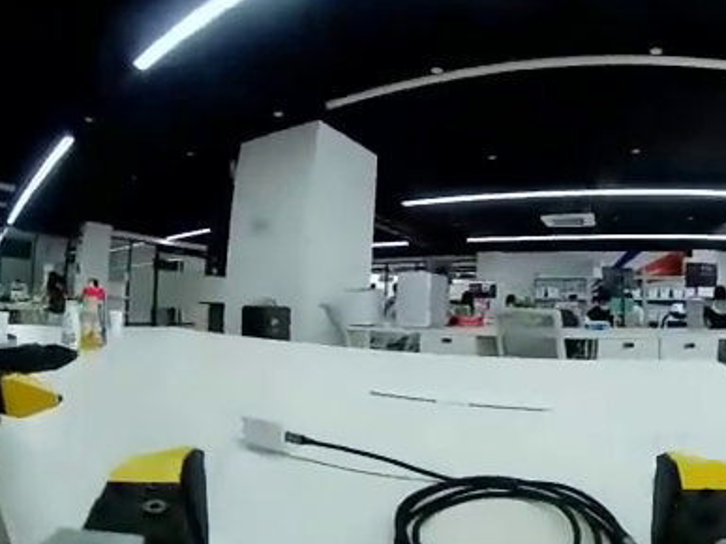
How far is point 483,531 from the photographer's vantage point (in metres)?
0.204

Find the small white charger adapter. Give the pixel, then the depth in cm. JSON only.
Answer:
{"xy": [263, 434], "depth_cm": 35.6}

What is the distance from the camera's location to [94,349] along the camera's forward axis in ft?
2.952

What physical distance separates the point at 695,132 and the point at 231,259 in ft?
15.666

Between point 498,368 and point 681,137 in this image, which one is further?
point 681,137

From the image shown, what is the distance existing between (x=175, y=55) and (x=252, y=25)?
741mm

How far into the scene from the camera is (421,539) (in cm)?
20.1

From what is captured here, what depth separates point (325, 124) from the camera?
355.0 centimetres

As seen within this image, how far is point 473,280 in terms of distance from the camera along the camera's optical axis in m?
5.352

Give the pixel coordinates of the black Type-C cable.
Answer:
[505, 541]

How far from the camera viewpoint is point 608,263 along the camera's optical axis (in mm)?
4732

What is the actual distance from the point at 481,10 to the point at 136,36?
2411 mm

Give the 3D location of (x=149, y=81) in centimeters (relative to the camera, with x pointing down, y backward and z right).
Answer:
(-164.8, -282.0, -194.1)

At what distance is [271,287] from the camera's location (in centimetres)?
346.2

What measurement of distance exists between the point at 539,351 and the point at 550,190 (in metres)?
3.299

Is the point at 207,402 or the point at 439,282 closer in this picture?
the point at 207,402

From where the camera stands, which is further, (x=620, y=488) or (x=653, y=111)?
(x=653, y=111)

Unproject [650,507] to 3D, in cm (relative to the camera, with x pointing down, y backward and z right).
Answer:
(16.8, -18.6, 19.5)

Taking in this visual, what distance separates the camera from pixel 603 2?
1679mm
